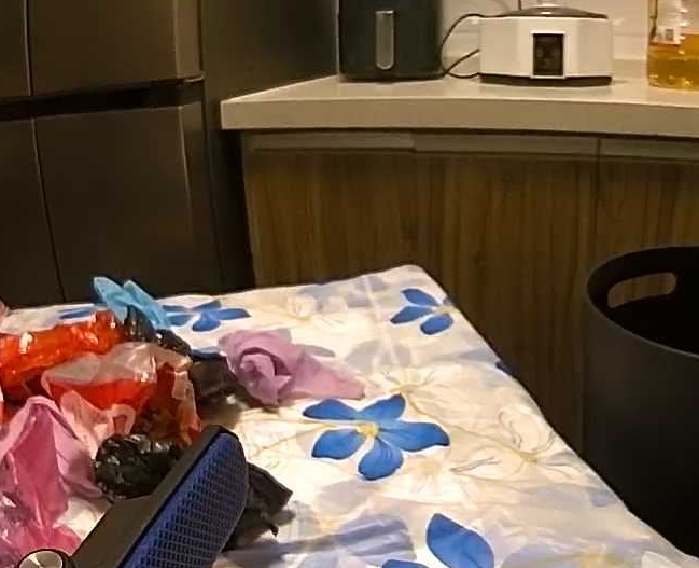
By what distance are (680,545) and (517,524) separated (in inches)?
6.66

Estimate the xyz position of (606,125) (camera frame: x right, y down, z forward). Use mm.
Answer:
(377, -237, 902)

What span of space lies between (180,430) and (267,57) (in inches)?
39.76

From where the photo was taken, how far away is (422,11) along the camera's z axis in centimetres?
127.6

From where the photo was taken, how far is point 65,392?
1.182ft

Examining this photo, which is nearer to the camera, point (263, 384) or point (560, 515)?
point (560, 515)

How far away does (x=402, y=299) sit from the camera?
67.2cm

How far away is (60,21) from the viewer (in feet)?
3.365

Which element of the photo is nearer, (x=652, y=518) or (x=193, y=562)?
(x=193, y=562)

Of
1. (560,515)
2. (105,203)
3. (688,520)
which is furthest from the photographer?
(105,203)

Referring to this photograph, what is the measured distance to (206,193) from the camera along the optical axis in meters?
1.101

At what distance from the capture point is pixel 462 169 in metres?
1.020

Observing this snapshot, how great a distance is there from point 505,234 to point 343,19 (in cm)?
60.5

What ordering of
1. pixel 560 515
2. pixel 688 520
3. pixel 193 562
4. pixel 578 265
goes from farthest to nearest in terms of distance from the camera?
1. pixel 578 265
2. pixel 688 520
3. pixel 560 515
4. pixel 193 562

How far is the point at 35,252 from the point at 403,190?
76.5 centimetres

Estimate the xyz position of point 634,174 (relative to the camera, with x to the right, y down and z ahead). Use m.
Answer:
(0.434, -0.169, 0.929)

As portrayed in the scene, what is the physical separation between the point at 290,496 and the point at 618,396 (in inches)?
8.86

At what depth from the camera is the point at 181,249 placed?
1102 millimetres

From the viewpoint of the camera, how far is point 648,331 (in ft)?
1.780

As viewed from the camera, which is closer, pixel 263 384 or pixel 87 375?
pixel 87 375

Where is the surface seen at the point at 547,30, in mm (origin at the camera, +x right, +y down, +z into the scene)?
(349, -467, 1100)

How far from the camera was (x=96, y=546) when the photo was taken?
0.284ft

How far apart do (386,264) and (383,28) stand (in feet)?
1.593
